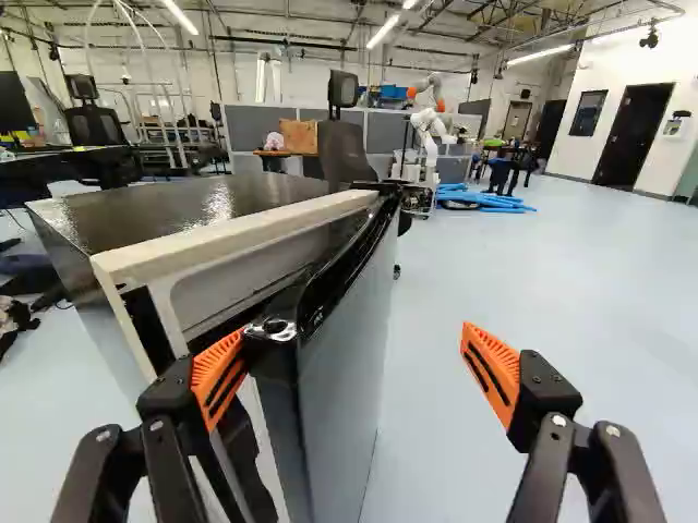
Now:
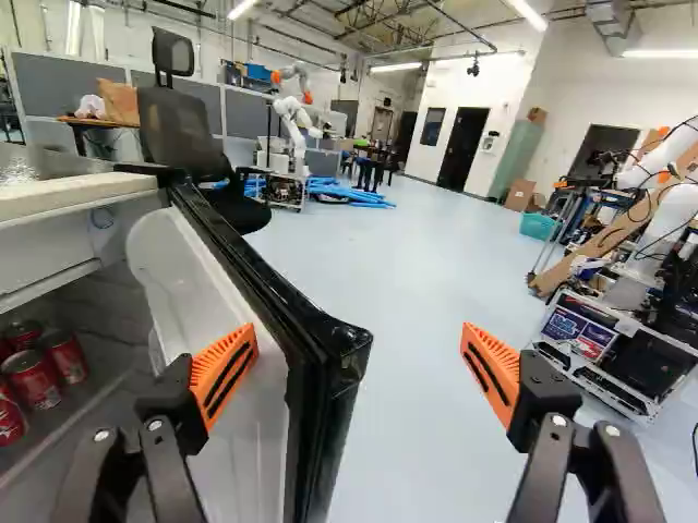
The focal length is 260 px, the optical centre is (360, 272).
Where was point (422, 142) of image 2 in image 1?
[572, 133]
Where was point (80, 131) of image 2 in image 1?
[266, 161]
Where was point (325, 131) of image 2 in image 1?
[460, 136]
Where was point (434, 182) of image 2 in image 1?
[589, 180]
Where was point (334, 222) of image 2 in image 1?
[464, 229]
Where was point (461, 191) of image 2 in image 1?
[631, 189]
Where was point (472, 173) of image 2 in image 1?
[648, 166]
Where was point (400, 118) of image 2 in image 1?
[542, 109]
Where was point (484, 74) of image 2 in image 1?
[666, 43]
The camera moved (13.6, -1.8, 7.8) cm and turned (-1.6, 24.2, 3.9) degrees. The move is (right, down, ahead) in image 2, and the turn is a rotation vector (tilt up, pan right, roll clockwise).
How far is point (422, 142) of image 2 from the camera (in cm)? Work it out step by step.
Same point in image 1: (572, 133)
Lens distortion: small
Without the rotation = (572, 133) rotated by (1.6, -24.2, -3.9) degrees = (424, 143)
Parallax in x = 424 - 422 = 2 px, too small to triangulate
Estimated depth ≈ 825.2 cm
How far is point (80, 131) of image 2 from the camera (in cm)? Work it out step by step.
Same point in image 1: (266, 161)
Lens distortion: too large to triangulate
Estimated depth ≈ 217.7 cm
